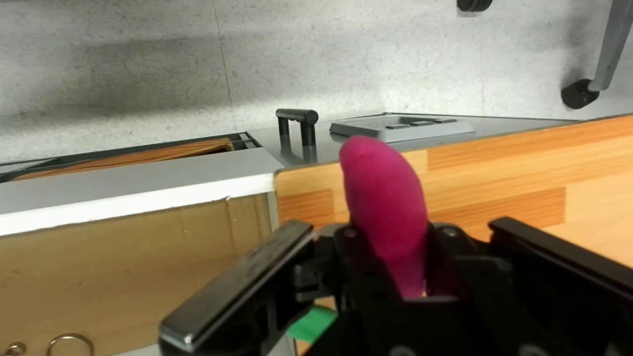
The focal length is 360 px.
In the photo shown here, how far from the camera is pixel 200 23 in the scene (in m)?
0.749

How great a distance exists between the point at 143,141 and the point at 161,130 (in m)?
0.044

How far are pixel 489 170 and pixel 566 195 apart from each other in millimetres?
76

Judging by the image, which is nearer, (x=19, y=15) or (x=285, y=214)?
(x=285, y=214)

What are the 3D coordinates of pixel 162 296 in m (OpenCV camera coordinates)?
(-0.137, 0.104, 0.321)

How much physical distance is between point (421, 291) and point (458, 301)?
4.0 cm

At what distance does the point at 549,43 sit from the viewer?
94.2 centimetres

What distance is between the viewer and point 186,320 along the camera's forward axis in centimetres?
8.5

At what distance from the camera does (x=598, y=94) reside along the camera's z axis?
3.094 feet

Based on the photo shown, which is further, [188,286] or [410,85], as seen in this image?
[410,85]

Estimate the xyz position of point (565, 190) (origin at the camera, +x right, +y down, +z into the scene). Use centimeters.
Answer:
(19.6, 0.9, 28.7)

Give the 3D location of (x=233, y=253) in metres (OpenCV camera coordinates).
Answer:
(-0.074, 0.066, 0.323)

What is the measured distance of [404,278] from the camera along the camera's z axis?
13.3 centimetres

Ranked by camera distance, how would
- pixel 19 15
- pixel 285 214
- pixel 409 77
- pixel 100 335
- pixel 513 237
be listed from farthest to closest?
pixel 409 77 → pixel 19 15 → pixel 100 335 → pixel 285 214 → pixel 513 237

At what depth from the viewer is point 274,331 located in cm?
10.1

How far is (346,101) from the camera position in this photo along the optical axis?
852 mm

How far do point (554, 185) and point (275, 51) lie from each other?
64.7 centimetres

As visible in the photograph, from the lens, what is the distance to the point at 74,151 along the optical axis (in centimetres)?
74.4

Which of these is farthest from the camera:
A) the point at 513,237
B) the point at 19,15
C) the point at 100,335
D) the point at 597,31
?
the point at 597,31

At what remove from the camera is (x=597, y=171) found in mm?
290

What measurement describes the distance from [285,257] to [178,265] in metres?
0.240

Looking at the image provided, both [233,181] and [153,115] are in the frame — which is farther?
[153,115]

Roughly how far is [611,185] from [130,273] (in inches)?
15.99
